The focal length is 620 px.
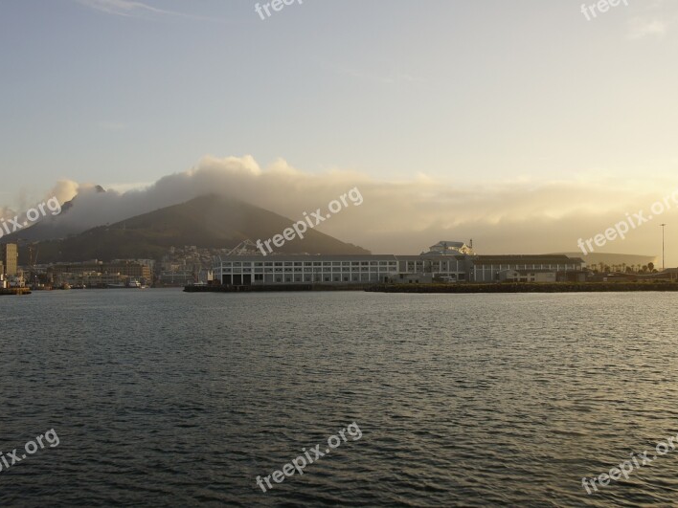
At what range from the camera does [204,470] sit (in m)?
14.5

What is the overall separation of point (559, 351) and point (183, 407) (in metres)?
21.5

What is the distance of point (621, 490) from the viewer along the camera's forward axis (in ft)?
43.4

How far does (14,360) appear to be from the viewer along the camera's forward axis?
32531 mm

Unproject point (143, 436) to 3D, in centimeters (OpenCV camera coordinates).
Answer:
(-545, 510, 1713)

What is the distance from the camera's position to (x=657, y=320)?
54.6 meters

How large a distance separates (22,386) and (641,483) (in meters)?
22.4

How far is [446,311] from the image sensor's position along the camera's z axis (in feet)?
231

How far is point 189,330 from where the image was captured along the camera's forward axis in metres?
50.2

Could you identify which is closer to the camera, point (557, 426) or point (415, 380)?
point (557, 426)

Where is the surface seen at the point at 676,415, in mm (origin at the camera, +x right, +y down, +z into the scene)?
(10314, 4952, 18988)

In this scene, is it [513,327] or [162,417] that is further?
[513,327]

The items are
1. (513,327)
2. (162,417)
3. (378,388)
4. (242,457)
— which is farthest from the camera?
(513,327)

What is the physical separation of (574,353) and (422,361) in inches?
341

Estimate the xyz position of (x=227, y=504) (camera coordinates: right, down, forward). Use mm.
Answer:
(-2275, 5117, 12560)

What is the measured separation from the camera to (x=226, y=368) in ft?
94.5

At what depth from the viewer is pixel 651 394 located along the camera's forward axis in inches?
866

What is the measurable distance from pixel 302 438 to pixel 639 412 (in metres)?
10.7

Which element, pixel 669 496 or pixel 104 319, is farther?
pixel 104 319

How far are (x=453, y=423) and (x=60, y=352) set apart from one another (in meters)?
26.5

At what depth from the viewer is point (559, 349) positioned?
34.4 meters

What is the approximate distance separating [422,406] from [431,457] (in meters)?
5.23

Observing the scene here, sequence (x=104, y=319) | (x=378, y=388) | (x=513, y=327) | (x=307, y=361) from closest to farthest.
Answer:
(x=378, y=388) < (x=307, y=361) < (x=513, y=327) < (x=104, y=319)
